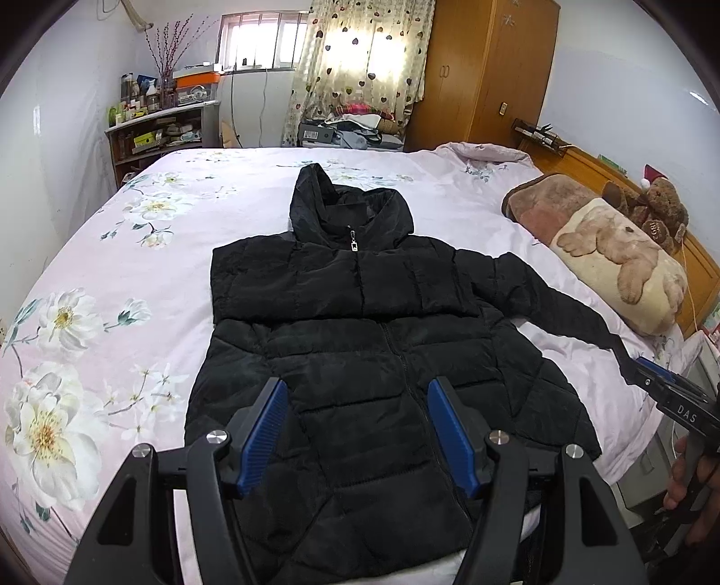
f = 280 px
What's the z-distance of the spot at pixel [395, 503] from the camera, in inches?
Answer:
~7.9 inches
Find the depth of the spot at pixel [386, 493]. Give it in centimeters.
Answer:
~20.7 centimeters
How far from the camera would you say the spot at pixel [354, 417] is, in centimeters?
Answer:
~25.4 centimeters
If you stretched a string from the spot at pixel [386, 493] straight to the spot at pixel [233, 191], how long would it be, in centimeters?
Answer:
~72.4 centimeters
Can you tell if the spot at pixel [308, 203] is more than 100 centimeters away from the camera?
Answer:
no
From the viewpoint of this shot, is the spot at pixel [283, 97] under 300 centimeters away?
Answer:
yes
